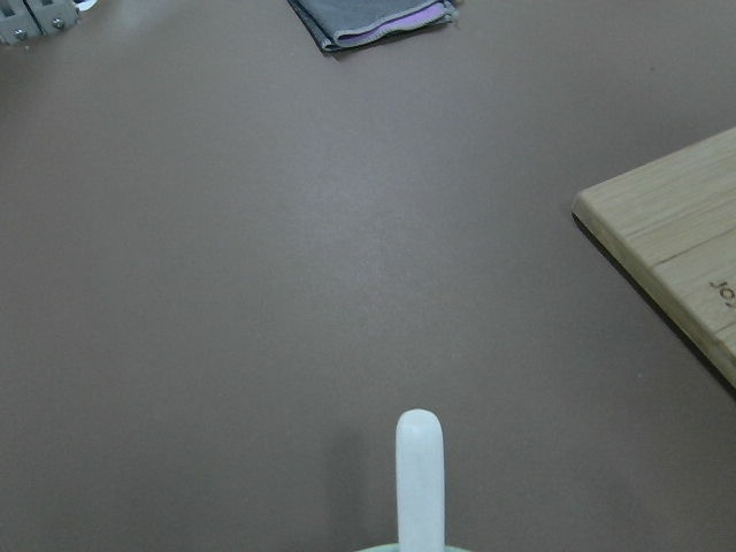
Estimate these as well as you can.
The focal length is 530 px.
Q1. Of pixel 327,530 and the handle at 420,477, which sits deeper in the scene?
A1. pixel 327,530

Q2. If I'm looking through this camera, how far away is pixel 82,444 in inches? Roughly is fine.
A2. 11

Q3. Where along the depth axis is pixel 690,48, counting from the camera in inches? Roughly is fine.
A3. 17

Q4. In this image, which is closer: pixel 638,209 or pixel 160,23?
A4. pixel 638,209

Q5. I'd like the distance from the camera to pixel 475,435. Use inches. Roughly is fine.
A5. 10

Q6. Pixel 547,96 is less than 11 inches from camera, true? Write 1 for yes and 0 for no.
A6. 0

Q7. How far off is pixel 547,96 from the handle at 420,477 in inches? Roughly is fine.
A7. 13

